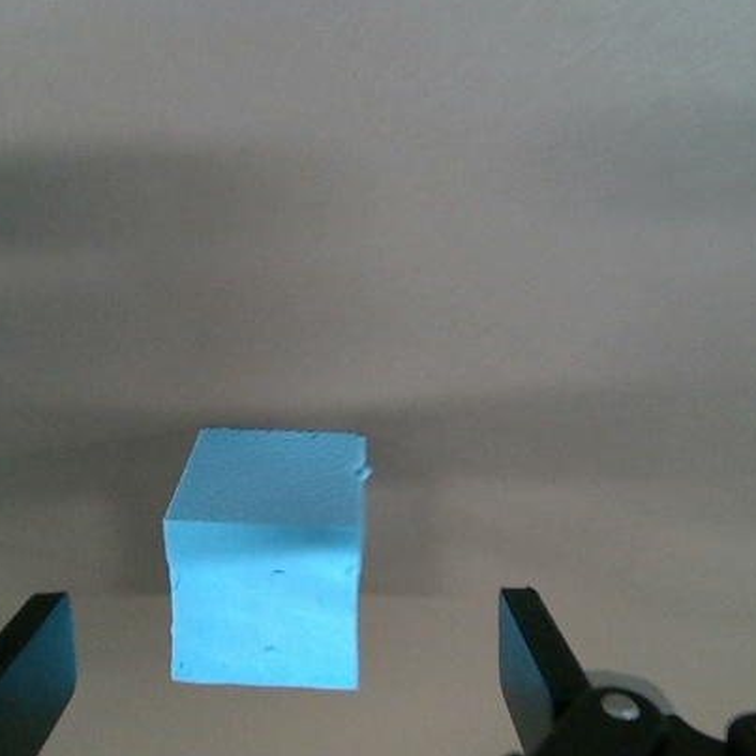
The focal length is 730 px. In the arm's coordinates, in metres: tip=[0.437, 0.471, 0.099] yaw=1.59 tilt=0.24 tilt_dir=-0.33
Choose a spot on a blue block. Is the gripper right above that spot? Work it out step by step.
Blue block: at (265, 514)
Spot straight below the gripper: (325, 413)
Gap right in the image: about -0.013 m
Gap up in the image: about -0.008 m
Image right, in the arm's axes = (cos(yaw), sin(yaw)) = (cos(1.59), sin(1.59)) = (-0.019, 1.000)
Image up, in the arm's axes = (-sin(yaw), cos(yaw)) = (-1.000, -0.019)
Move = gap right * image right + gap up * image up = -0.013 * (-0.019, 1.000) + (-0.008) * (-1.000, -0.019) = (0.008, -0.013) m
Target = tip + move = (0.437, 0.471) + (0.008, -0.013) = (0.445, 0.458) m
Distance to move = sqrt(0.008^2 + (-0.013)^2) = 0.015 m
Lined up (within 0.02 m)? 0.015 < 0.02, so yes
